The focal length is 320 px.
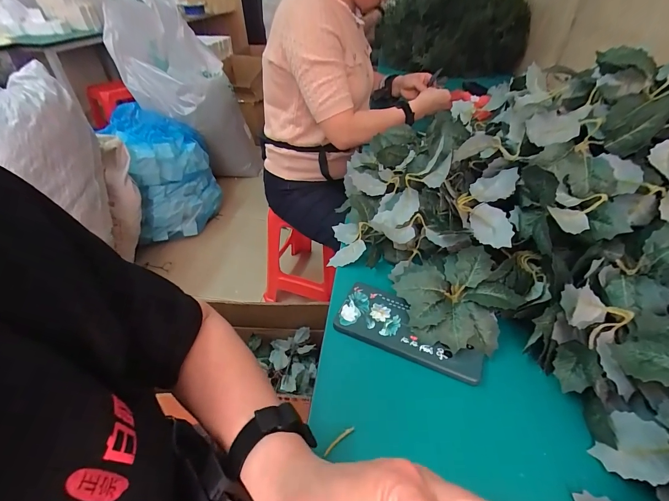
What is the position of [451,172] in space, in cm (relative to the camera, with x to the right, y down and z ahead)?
(17.4, -11.6, 47.8)

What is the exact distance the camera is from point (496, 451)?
0.984 feet

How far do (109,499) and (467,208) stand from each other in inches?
16.22

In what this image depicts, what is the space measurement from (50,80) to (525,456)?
132.0 cm

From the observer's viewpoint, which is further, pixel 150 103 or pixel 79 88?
pixel 79 88

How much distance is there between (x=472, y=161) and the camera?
0.491 m

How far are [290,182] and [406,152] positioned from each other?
542mm

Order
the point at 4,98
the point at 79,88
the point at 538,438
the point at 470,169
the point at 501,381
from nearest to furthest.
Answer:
the point at 538,438 < the point at 501,381 < the point at 470,169 < the point at 4,98 < the point at 79,88

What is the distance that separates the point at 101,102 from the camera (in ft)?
7.260

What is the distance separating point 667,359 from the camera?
0.862 feet

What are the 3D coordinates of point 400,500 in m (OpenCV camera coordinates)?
(0.031, 0.118, 0.152)

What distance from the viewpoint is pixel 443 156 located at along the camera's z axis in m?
0.418

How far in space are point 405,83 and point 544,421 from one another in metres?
0.936

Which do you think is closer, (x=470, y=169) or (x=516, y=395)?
(x=516, y=395)

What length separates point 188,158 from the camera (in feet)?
5.105

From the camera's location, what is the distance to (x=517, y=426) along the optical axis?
0.305 meters

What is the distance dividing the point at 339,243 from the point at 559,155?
0.295 m

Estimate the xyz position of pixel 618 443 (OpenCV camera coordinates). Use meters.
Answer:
(0.239, 0.163, 0.272)

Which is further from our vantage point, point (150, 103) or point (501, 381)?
point (150, 103)

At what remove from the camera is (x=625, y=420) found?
0.280 metres

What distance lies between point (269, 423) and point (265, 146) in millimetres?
907

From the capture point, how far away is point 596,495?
26.2 cm

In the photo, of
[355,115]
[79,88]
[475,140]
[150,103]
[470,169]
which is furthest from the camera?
[79,88]
